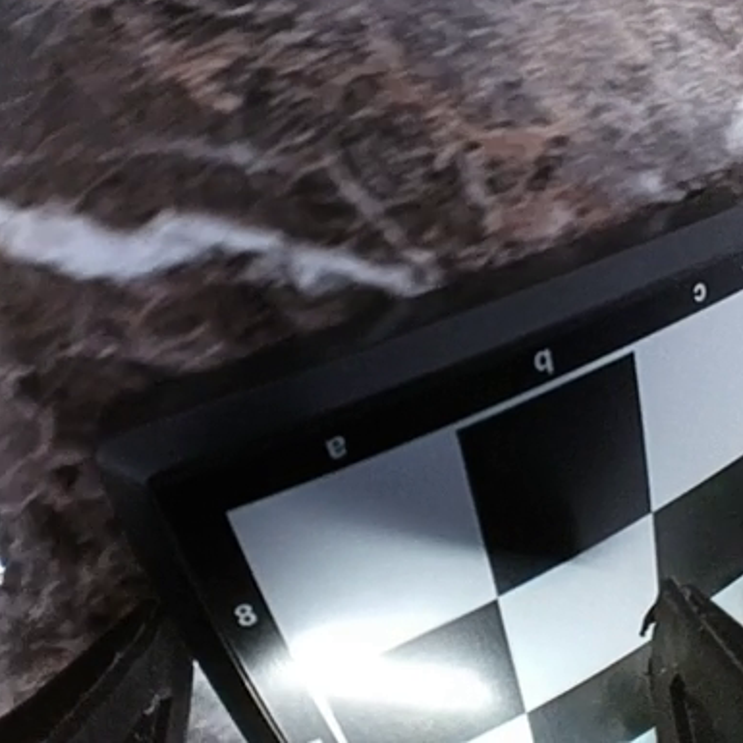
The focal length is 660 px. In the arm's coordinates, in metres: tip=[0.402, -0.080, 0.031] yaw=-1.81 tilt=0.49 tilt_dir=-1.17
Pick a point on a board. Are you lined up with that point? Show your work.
Board: at (433, 568)
Where the gripper would land: (421, 632)
Gap right in the image ≈ 0.002 m
Gap up in the image ≈ 0.012 m
Image right, in the arm's axes = (cos(yaw), sin(yaw)) = (cos(-1.81), sin(-1.81)) = (-0.237, -0.972)
Image up, in the arm's axes = (-sin(yaw), cos(yaw)) = (0.972, -0.237)
Move = gap right × image right + gap up × image up = 0.002 × (-0.237, -0.972) + 0.012 × (0.972, -0.237) = (0.011, -0.005) m
Target = tip + move = (0.402, -0.080) + (0.011, -0.005) = (0.413, -0.085) m
Length of the move = √(0.011² + (-0.005)²) = 0.012 m
Lined up (within 0.02 m)? 0.012 < 0.02, so yes
